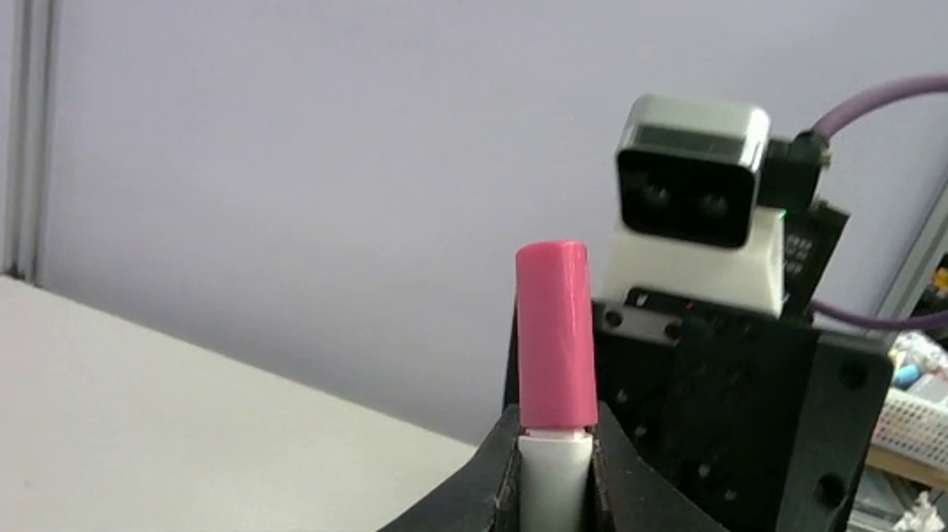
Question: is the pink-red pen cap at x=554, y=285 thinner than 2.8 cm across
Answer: Yes

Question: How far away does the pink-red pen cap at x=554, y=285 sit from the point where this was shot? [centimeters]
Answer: 11.3 cm

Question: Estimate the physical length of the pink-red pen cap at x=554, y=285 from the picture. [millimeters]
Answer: 30 mm

